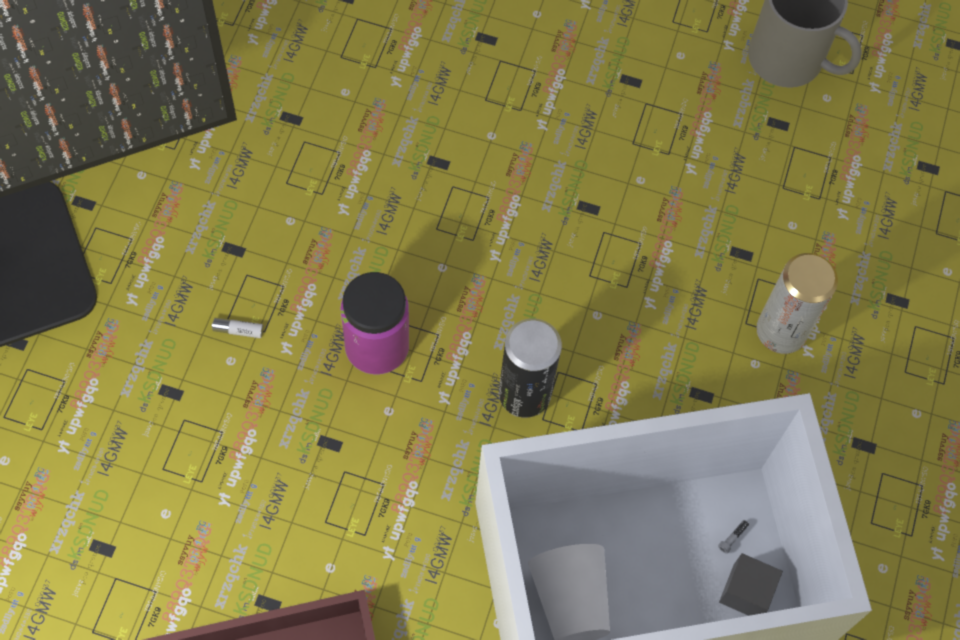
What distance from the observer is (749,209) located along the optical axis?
5.398 ft

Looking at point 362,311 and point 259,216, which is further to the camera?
point 259,216

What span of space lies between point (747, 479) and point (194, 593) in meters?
0.550

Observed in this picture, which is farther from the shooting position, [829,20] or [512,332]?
[829,20]

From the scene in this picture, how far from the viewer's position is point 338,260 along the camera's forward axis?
1603 millimetres

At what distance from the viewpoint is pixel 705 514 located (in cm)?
150.1

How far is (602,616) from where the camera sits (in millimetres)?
1399

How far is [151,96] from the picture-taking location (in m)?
1.413

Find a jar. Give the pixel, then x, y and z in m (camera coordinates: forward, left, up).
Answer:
(375, 323), at (1.449, 0.099, -0.003)

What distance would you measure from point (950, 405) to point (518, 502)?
0.459 meters

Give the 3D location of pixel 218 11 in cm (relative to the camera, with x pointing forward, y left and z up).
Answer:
(172.4, 29.5, 34.8)

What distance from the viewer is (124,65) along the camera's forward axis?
1356 millimetres

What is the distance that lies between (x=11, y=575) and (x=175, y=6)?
1.845ft

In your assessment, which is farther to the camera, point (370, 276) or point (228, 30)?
point (228, 30)

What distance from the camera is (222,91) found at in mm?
1452

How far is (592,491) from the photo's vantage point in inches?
58.63

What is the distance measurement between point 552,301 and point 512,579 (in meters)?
0.383

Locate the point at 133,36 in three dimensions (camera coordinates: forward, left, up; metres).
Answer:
(1.325, 0.300, 0.246)

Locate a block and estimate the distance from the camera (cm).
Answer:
[750, 586], 143.1 cm
